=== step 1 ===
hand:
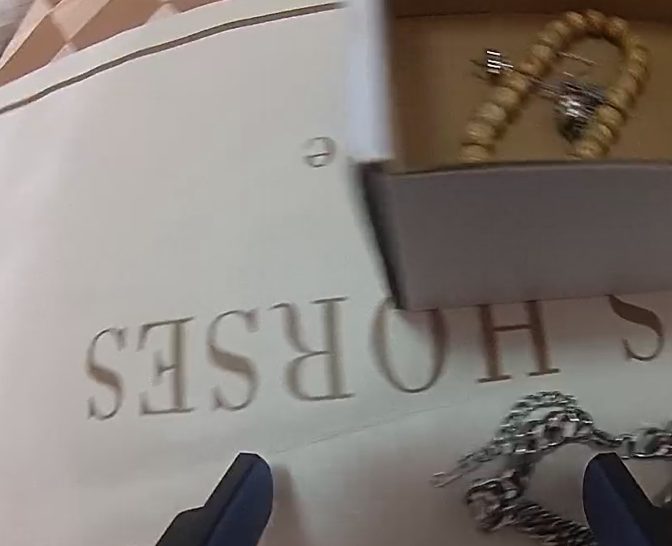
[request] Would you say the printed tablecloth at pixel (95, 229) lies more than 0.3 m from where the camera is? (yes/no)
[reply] No
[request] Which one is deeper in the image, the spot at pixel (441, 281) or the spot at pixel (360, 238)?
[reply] spot at pixel (360, 238)
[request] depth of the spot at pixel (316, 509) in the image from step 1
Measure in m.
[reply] 0.121
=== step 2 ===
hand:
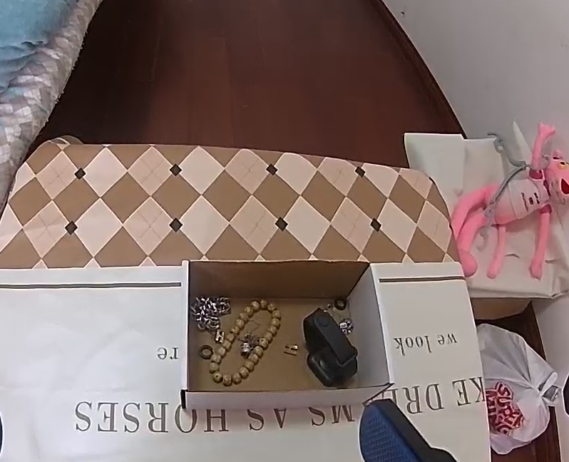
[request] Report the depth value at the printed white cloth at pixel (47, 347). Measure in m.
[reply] 0.373
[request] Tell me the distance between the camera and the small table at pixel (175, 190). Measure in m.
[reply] 0.512
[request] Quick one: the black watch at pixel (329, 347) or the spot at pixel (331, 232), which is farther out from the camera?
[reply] spot at pixel (331, 232)
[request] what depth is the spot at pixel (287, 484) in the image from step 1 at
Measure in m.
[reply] 0.124
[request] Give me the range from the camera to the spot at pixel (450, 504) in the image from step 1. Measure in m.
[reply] 0.114
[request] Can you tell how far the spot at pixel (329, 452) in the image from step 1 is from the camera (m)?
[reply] 0.125
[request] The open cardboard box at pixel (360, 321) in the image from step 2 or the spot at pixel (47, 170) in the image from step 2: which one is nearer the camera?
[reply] open cardboard box at pixel (360, 321) in the image from step 2
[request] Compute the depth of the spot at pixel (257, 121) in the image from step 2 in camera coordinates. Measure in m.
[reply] 1.283
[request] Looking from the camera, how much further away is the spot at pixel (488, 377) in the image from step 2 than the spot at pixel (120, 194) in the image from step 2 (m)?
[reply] 0.301
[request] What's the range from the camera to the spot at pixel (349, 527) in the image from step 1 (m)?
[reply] 0.117
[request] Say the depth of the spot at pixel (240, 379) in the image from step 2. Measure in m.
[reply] 0.393
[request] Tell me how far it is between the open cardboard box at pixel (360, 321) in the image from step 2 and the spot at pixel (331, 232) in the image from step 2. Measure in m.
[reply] 0.126
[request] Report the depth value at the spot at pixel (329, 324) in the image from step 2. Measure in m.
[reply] 0.389
